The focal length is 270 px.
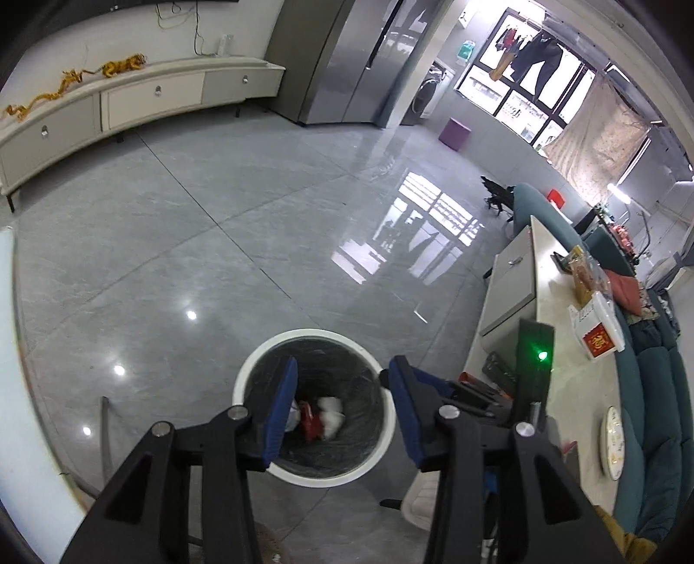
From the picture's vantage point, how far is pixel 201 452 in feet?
0.207

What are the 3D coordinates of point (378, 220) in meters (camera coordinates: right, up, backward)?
(0.154, 0.321, -1.160)

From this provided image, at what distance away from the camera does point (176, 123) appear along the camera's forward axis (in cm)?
111.5

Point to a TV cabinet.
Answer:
(130, 100)

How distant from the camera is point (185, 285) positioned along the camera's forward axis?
65.4cm

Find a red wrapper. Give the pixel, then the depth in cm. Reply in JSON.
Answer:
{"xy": [309, 419], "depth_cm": 48.6}

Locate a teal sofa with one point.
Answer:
(651,391)

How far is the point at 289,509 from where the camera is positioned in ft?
1.427

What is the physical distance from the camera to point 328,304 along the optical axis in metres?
0.797

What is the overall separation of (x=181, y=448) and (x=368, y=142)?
6.736 ft

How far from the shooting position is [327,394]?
0.528m

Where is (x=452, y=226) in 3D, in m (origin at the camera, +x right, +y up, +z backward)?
(0.626, 0.379, -1.421)

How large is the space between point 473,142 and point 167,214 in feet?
11.409

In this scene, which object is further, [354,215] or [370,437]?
[354,215]

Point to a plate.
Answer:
(614, 443)

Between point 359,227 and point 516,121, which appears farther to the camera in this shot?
point 516,121

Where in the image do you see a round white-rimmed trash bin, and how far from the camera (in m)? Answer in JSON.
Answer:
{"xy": [278, 347], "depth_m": 0.401}

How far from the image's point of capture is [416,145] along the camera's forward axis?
2201mm

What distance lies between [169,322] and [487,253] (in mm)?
1582

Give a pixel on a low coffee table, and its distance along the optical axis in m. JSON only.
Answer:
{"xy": [564, 360], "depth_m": 0.427}

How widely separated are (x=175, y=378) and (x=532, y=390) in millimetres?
658

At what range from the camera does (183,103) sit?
977mm

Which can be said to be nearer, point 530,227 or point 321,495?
point 321,495
